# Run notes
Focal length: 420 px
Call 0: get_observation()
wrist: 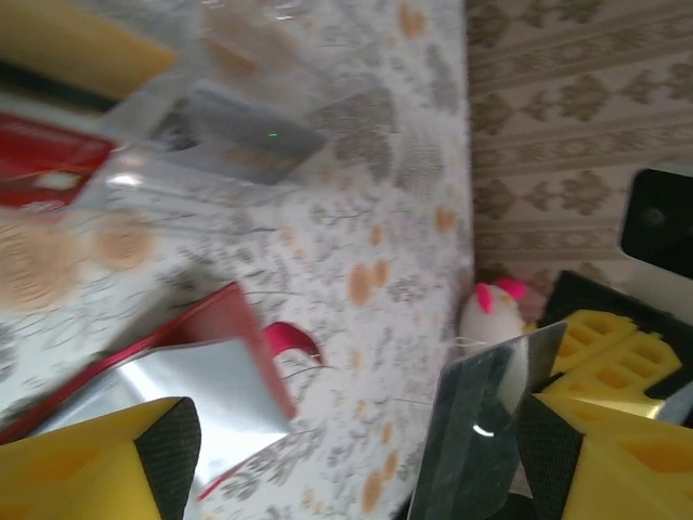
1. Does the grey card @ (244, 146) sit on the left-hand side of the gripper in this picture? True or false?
True
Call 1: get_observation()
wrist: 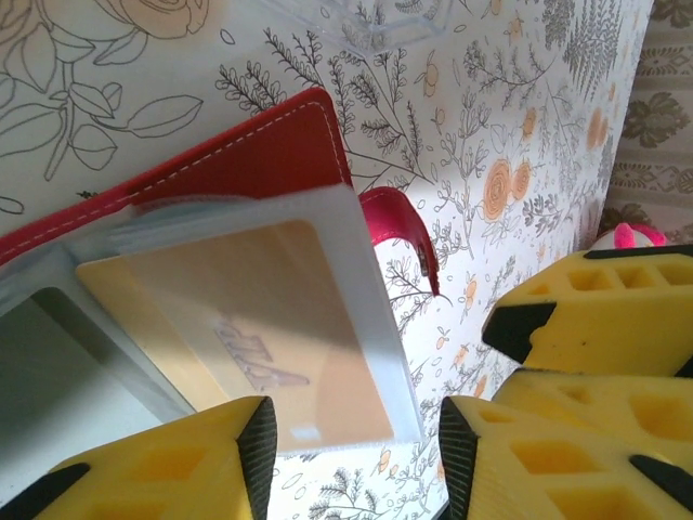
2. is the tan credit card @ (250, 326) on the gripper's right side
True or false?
False
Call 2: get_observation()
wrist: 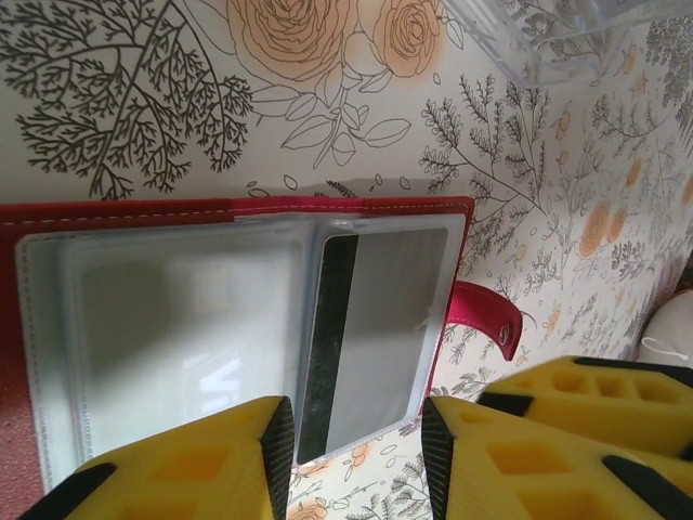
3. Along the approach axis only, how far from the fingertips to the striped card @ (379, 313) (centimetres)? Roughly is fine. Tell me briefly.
I'd say 6 cm.
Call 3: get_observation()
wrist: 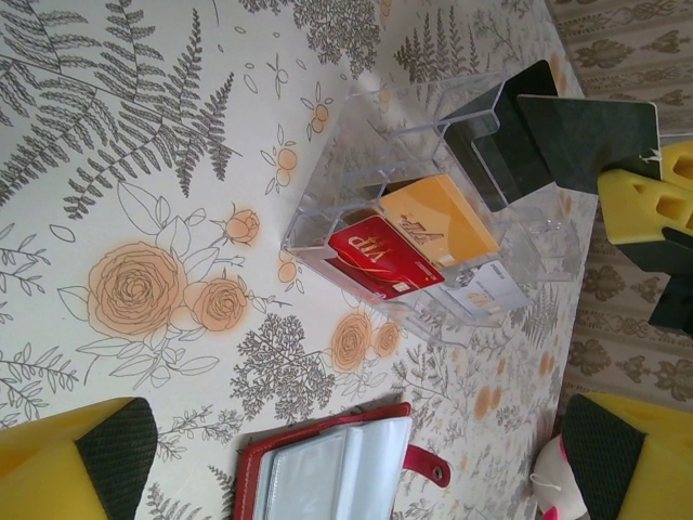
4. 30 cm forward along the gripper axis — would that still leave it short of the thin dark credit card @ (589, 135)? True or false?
False
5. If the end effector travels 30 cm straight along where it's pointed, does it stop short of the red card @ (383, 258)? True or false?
False
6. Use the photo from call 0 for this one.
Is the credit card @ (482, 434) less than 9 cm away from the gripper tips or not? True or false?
True
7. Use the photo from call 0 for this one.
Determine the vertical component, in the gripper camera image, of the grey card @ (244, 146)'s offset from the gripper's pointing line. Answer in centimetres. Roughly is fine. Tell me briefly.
Just 3 cm up.
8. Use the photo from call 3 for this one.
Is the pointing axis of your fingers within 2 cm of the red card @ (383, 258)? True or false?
False
